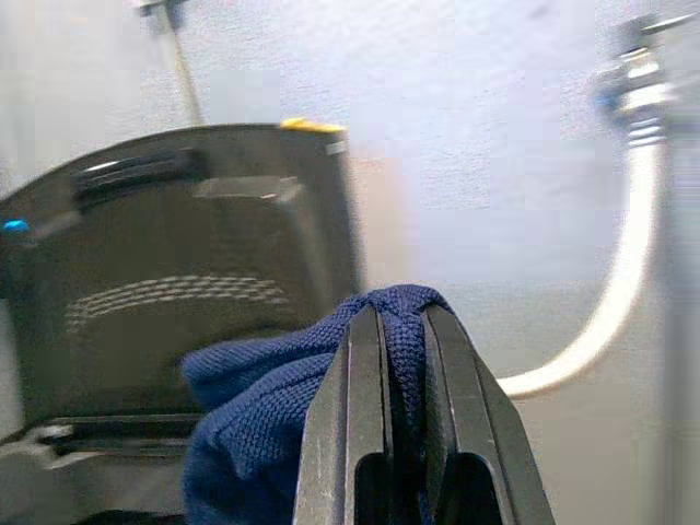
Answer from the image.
Query: Tell me the distance from the camera to pixel 284,233.
Result: Approximately 390 mm.
Query: Judging by depth only, is the fabric @ 275,428 nearer to the viewer than pixel 501,316? Write 1 for yes and 0 for no.
Result: 1
Query: Quick one: pixel 186,33 nearer the lens than pixel 561,294? Write 1 for yes and 0 for no.
Result: 0
